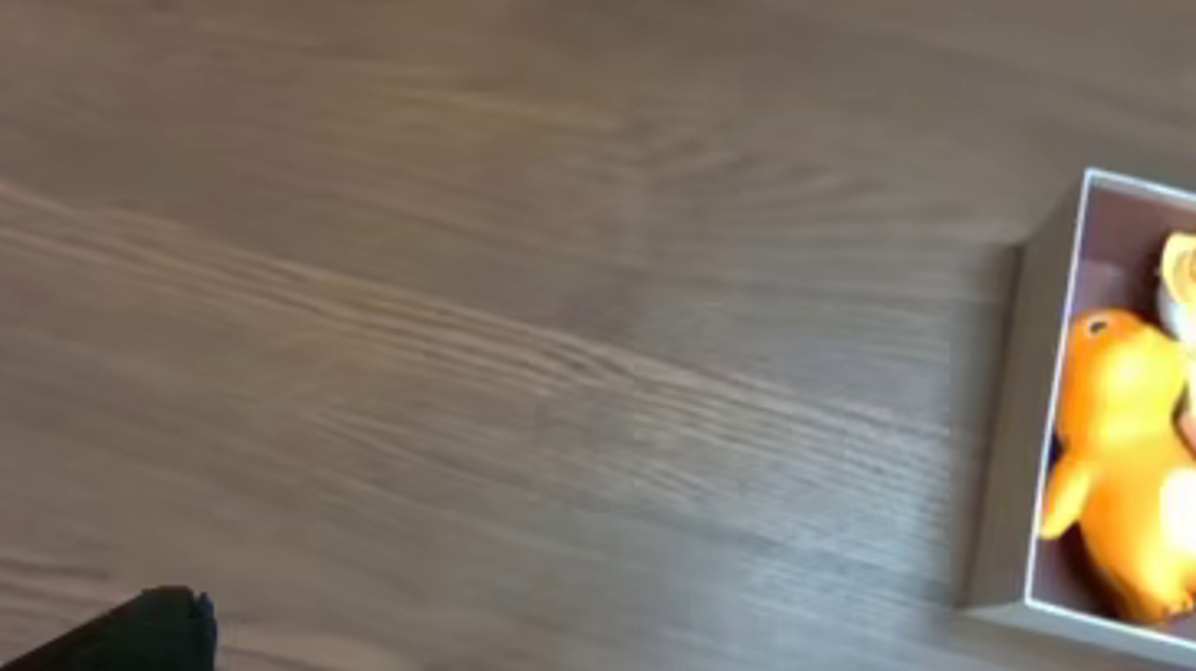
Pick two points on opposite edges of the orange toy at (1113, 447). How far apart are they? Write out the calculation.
True size ≈ 13.0 cm
Edges: (1072, 323), (1169, 616)
Size in the image = √((1169 - 1072)² + (616 - 323)²) = 309 px
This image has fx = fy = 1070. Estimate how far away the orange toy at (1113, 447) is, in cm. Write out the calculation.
Depth = focal length · true size / size in the image = 1070 · 13.0 / 309 = 45.0 cm
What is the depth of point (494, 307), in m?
0.530
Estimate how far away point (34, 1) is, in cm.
57.3
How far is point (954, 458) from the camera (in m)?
0.519
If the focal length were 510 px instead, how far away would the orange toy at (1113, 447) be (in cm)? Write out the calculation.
Depth = focal length · true size / size in the image = 510 · 13.0 / 309 = 21.5 cm
